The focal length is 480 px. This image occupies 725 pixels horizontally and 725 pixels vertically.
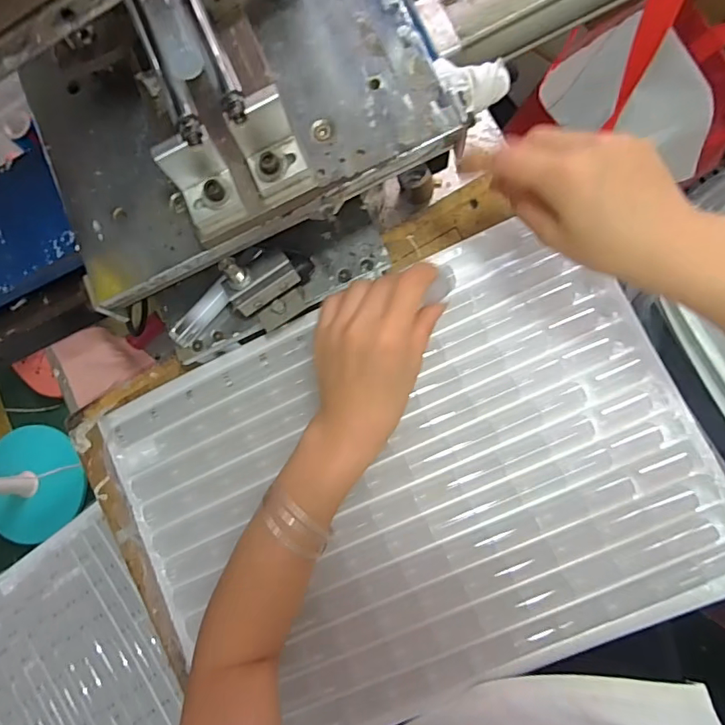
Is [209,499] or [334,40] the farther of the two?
[209,499]

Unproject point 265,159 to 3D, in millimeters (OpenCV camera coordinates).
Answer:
(-56, -113, 278)

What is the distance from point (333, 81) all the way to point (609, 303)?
0.271 metres

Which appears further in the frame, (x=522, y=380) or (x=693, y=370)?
(x=693, y=370)

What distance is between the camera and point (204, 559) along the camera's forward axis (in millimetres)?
397

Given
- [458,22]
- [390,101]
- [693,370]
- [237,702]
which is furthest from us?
[693,370]

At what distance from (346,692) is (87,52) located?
0.497m

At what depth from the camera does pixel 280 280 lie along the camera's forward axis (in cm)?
38.0

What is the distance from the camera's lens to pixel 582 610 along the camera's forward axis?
0.367m

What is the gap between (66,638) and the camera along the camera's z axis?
0.627 m

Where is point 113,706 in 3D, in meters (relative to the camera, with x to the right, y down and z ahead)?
(-0.355, 0.491, 0.614)

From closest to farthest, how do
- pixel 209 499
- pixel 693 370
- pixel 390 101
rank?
pixel 390 101, pixel 209 499, pixel 693 370

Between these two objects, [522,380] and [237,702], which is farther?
[522,380]

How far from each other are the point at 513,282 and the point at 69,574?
70.2 centimetres

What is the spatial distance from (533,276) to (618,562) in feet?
0.776

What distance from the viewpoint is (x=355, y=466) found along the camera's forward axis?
0.298 m

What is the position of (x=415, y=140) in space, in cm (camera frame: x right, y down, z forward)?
(3.0, -13.1, 30.2)

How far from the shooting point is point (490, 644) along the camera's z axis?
36.5 centimetres

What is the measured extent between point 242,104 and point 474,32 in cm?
19.8

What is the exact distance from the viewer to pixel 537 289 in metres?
0.414

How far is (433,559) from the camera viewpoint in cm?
38.3

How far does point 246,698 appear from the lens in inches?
10.43

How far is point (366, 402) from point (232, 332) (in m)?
0.168
